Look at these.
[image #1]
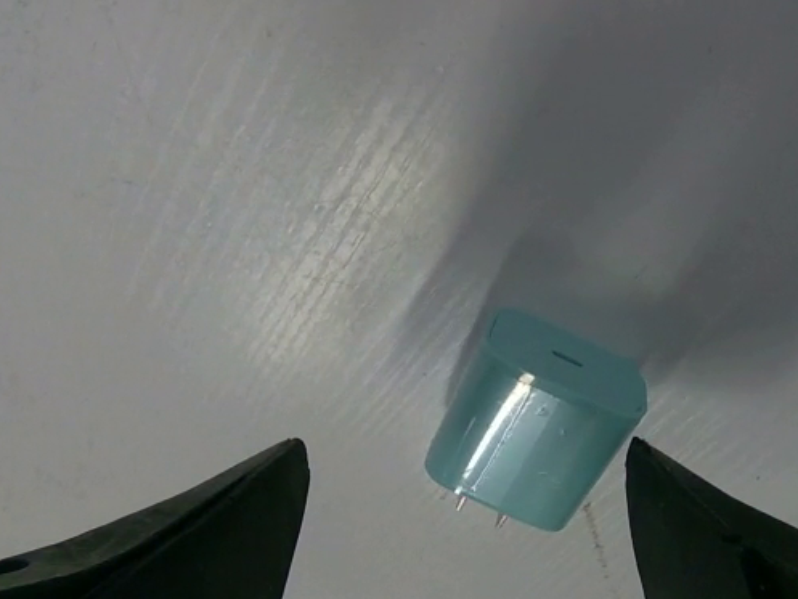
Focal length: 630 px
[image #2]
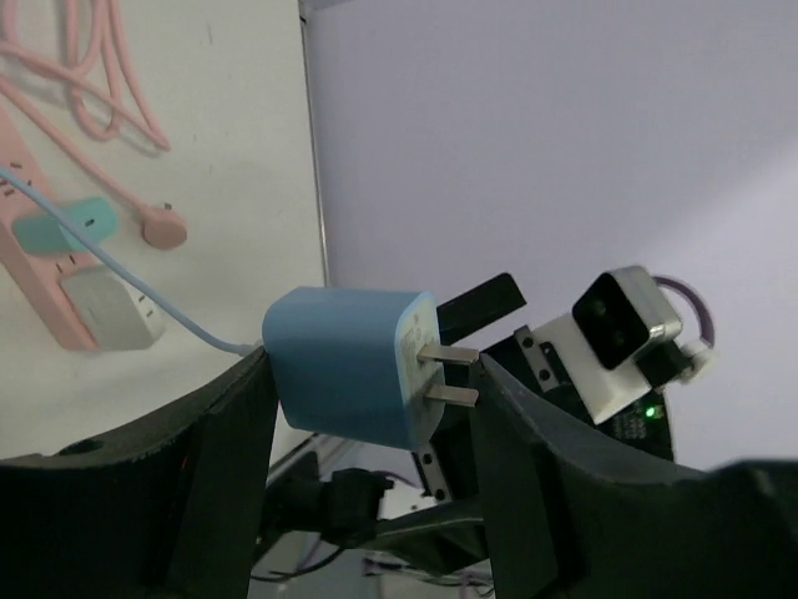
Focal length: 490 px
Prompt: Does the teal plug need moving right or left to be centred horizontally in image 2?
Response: right

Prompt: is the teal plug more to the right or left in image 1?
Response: right

